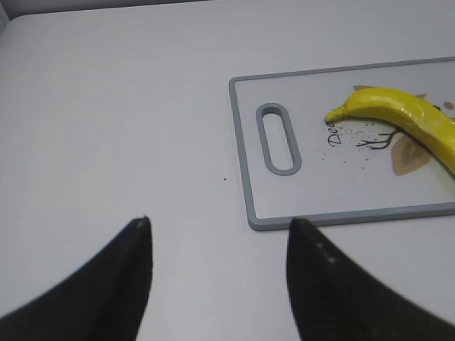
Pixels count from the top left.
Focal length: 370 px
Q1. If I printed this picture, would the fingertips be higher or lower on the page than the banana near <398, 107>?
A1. In the picture, the fingertips appear lower than the banana near <398, 107>.

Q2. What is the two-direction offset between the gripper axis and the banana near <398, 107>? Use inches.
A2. It's 8.0 inches right and 1.3 inches down in the gripper's frame.

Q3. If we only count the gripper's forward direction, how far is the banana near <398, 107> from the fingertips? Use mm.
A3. About 311 millimeters.

